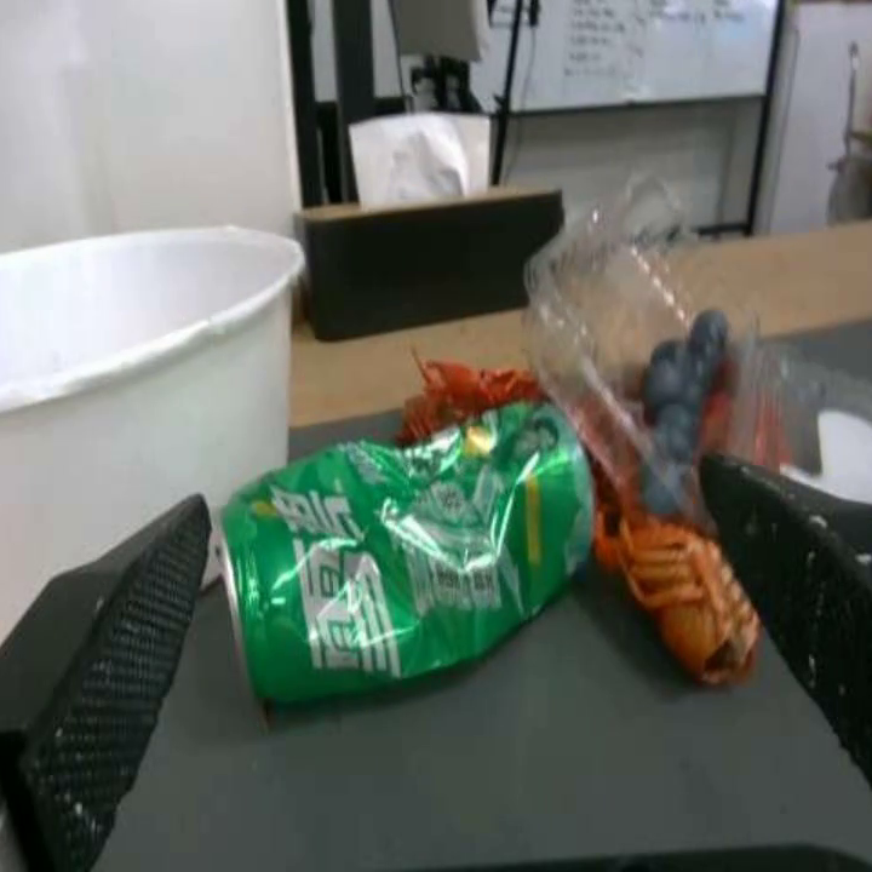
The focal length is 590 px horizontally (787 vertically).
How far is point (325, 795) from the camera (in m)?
0.181
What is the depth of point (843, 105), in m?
2.614
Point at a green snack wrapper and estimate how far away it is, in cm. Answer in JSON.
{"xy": [384, 564], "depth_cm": 19.8}
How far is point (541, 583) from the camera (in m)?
0.223
